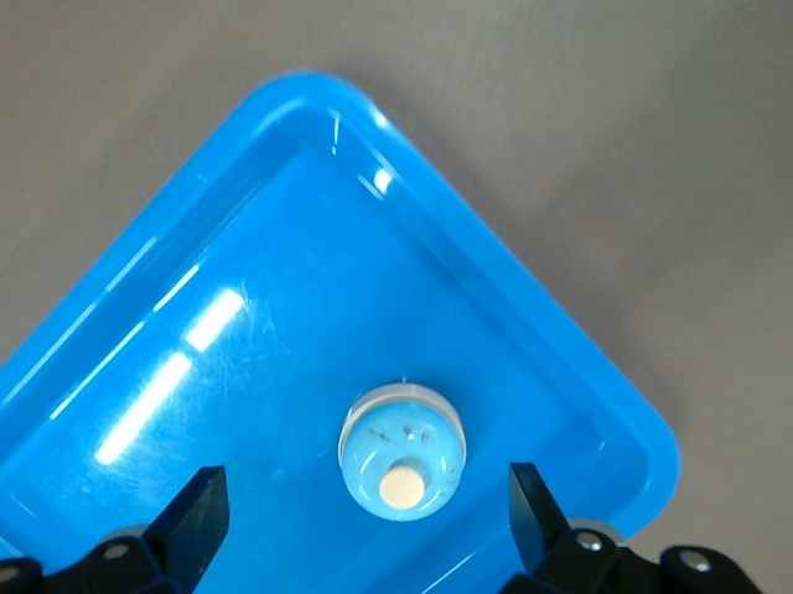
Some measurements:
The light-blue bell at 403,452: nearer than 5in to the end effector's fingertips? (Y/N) Y.
